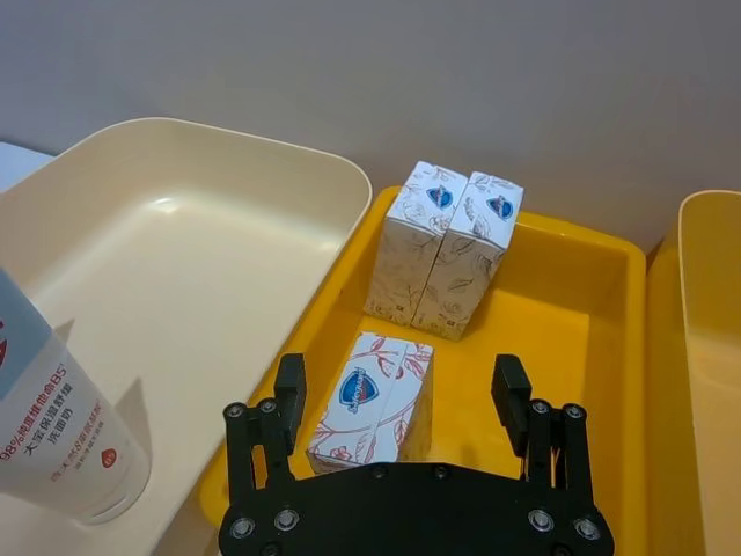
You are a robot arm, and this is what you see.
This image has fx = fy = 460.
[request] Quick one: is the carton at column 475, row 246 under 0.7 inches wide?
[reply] no
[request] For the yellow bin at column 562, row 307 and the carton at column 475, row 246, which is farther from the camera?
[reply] the yellow bin
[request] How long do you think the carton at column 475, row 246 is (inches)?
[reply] about 4.4 inches
